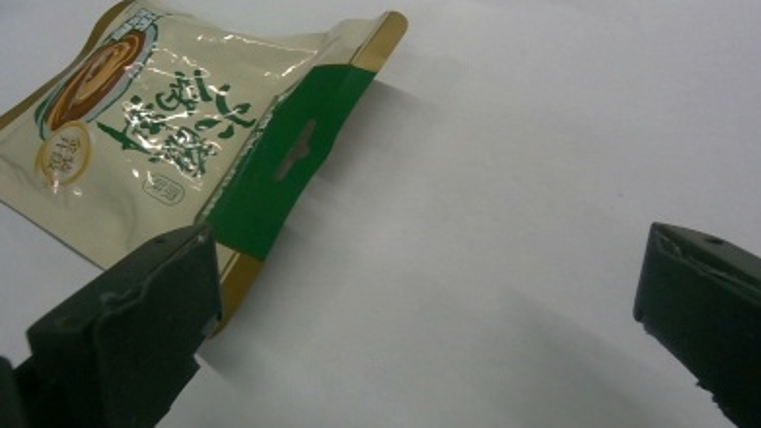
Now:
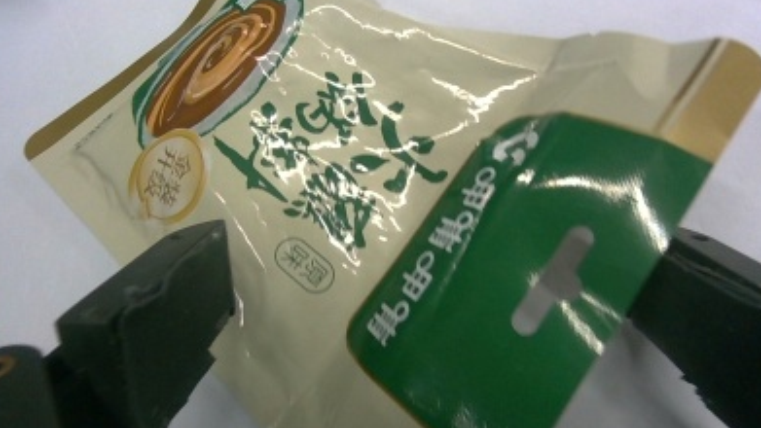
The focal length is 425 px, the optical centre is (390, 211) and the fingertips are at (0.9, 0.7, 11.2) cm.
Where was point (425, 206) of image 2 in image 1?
[242, 141]
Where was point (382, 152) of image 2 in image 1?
[217, 117]
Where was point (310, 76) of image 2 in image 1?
[164, 75]
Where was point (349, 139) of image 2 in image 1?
[194, 111]
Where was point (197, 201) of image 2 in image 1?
[87, 164]
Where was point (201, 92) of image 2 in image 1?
[86, 94]
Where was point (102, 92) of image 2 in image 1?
[11, 113]
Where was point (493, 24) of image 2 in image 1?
[296, 31]
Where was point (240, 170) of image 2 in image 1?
[117, 140]
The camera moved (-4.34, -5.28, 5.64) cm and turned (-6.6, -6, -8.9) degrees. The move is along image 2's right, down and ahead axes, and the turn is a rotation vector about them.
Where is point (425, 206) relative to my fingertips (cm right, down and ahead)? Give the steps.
Same point in image 1: (242, 141)
Lens distortion: small
Corrected for the turn = (242, 141) rotated by (6.6, 6, 8.9) degrees = (303, 74)
Shift in y = 74 − 206 = -132 px
Pixels from centre = 74 − 211 = -137 px
Depth = (focal length × move down − pixels from centre × move ahead) ÷ shift = (425 × (-5.28) − (-137) × 5.64) ÷ (-132) = (-2244 − (-772.68)) ÷ (-132) = -1471.32 ÷ (-132) = 11.1 cm
Right of the camera = (x − centre x) × depth ÷ focal length = (425 − 390) × 11.1 ÷ 425 = 0.9 cm
Down from the camera = (y − centre y) × depth ÷ focal length = (206 − 211) × 11.1 ÷ 425 = -0.1 cm
From the fingertips = (right, down, depth) − fingertips = (0.9, -0.1, 11.1) − (0.9, 0.7, 11.2) = (0.0, -0.8, -0.1) cm
Would the fingertips close on that exact spot? yes
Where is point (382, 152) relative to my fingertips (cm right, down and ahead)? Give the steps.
Same point in image 1: (217, 117)
Lens distortion: small
Corrected for the turn = (217, 117) rotated by (6.6, 6, 8.9) degrees = (282, 46)
Shift in y = 46 − 152 = -106 px
Pixels from centre = 46 − 211 = -165 px
Depth = (focal length × move down − pixels from centre × move ahead) ÷ shift = (425 × (-5.28) − (-165) × 5.64) ÷ (-106) = (-2244 − (-930.6)) ÷ (-106) = -1313.4 ÷ (-106) = 12.4 cm
Right of the camera = (x − centre x) × depth ÷ focal length = (382 − 390) × 12.4 ÷ 425 = -0.2 cm
Down from the camera = (y − centre y) × depth ÷ focal length = (152 − 211) × 12.4 ÷ 425 = -1.7 cm
From the fingertips = (right, down, depth) − fingertips = (-0.2, -1.7, 12.4) − (0.9, 0.7, 11.2) = (-1.1, -2.4, 1.2) cm
Would the fingertips close on that exact spot? no
